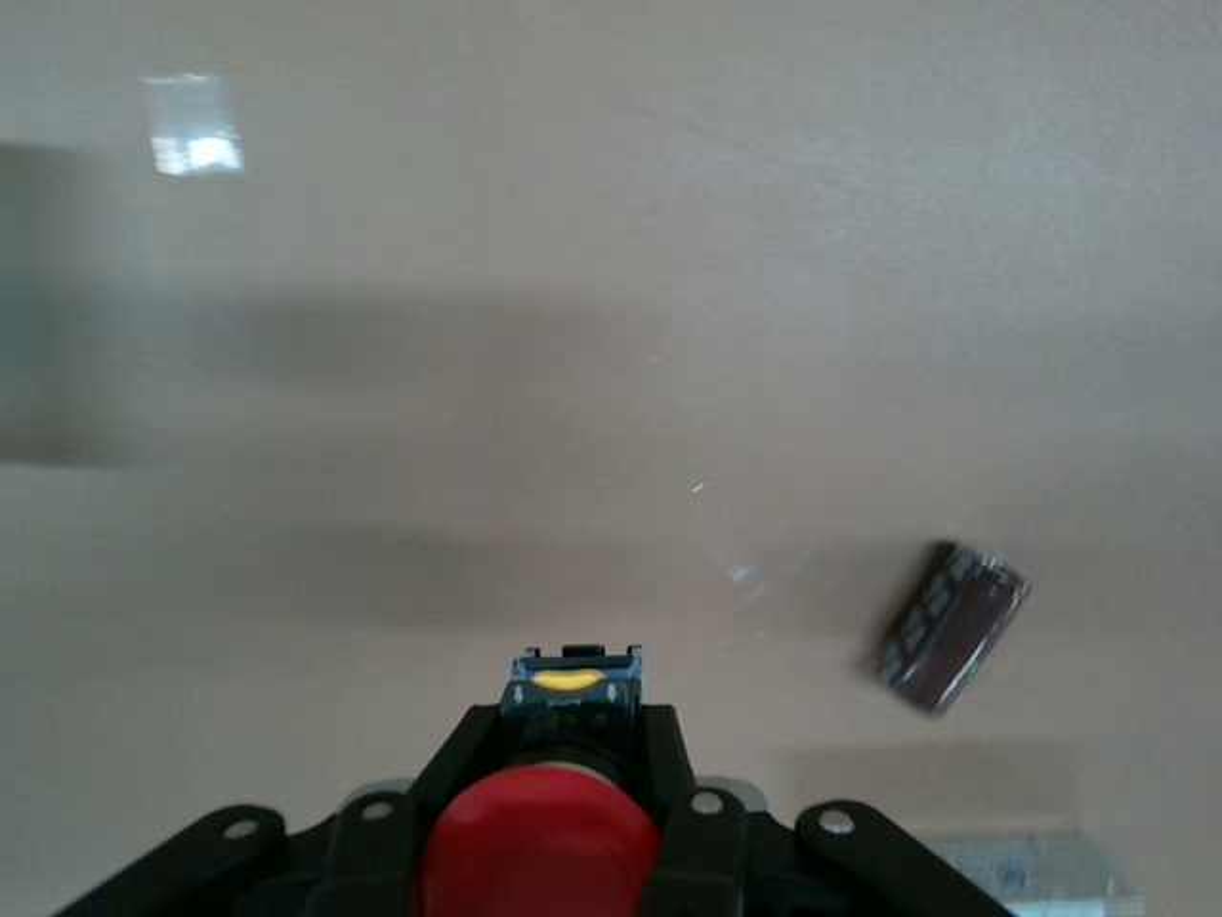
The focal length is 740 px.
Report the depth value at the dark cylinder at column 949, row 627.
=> 27.3 cm
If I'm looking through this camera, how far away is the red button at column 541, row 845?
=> 10.8 cm
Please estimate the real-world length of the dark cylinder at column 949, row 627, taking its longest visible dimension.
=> 6.3 cm
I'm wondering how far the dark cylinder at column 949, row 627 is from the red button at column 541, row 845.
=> 21.3 cm
